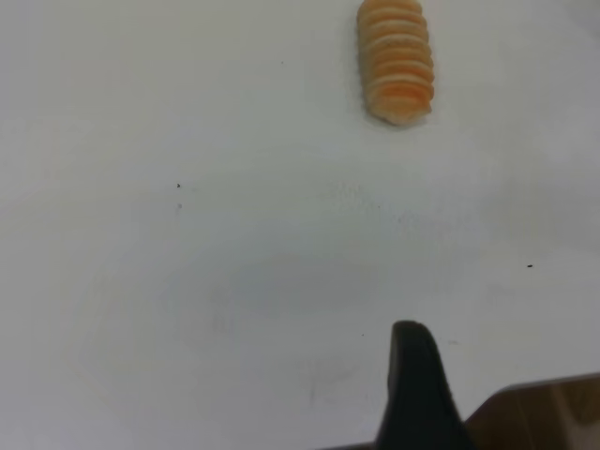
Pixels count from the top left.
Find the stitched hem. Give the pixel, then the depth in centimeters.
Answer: I can't find the stitched hem in this picture.
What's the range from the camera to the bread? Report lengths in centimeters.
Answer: about 50.8 cm
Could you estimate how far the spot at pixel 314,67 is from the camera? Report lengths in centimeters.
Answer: about 55.8 cm
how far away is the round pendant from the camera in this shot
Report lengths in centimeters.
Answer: There isn't a round pendant in this view.
